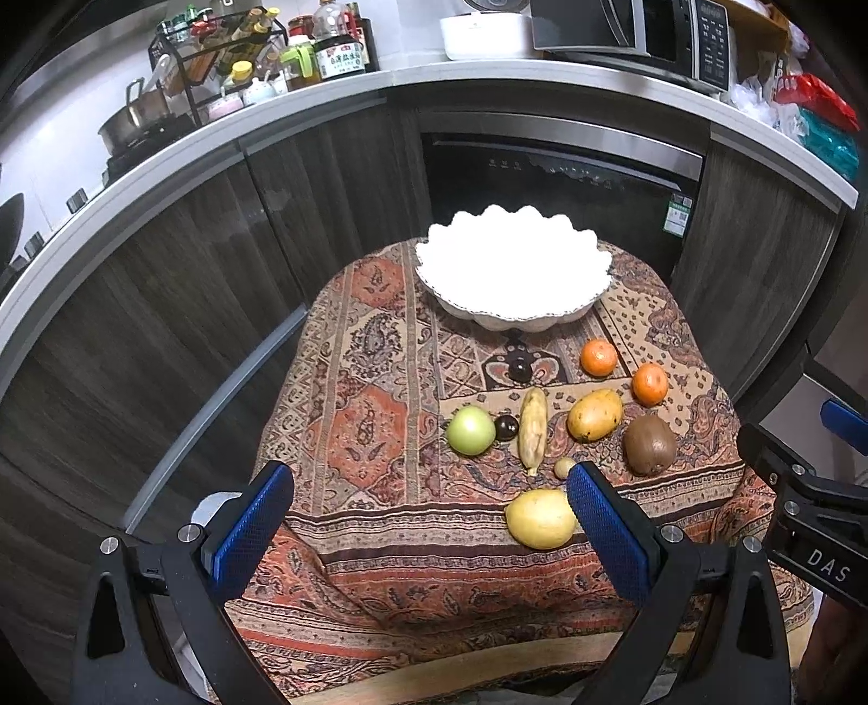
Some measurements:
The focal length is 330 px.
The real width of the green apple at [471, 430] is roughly 4.8 cm.
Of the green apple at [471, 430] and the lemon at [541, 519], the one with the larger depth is the green apple.
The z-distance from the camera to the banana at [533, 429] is 31.9 cm.
